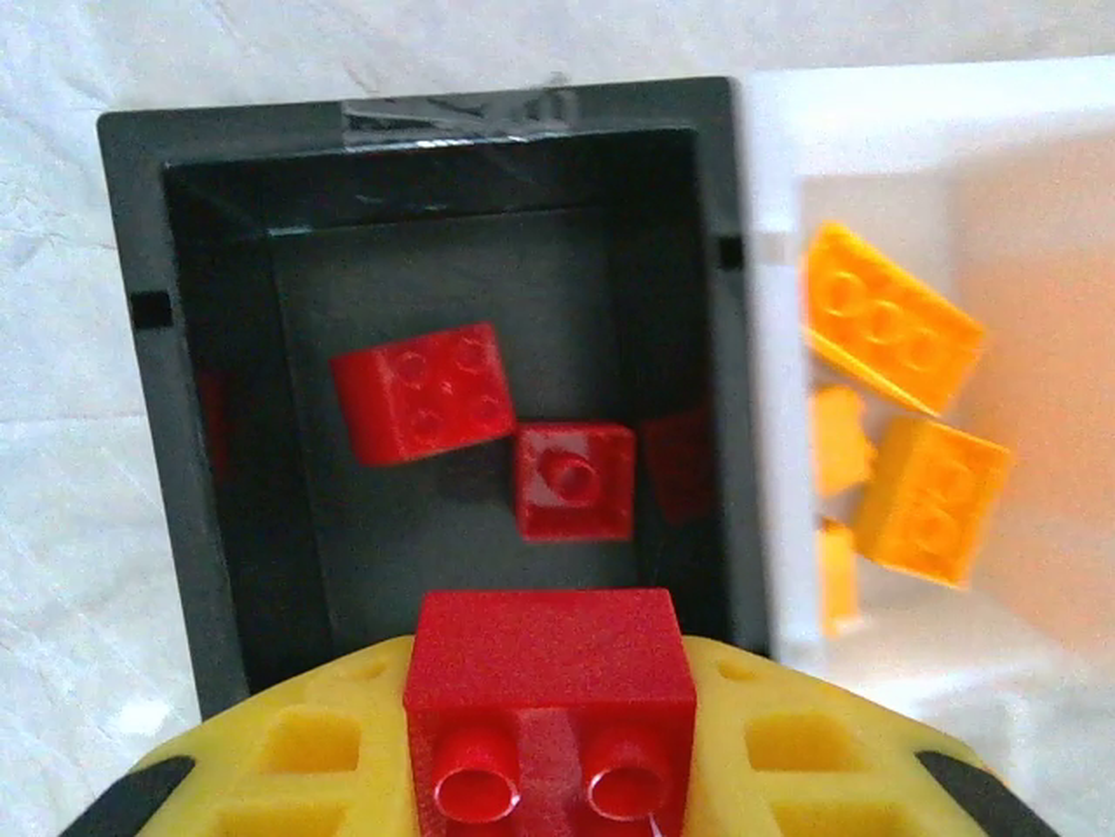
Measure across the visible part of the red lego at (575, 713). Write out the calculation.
Physical size ≈ 2.9 cm
Edges: (406, 713), (694, 713)
Apparent size = 694 − 406 = 288 px
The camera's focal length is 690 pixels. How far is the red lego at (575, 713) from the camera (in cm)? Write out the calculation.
Depth = focal length × physical size ÷ apparent size = 690 × 2.9 ÷ 288 = 6.9 cm
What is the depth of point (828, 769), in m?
0.062
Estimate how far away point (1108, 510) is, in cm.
18.7
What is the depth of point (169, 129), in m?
0.120
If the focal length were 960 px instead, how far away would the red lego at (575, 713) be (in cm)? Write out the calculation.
Depth = focal length × physical size ÷ apparent size = 960 × 2.9 ÷ 288 = 9.7 cm
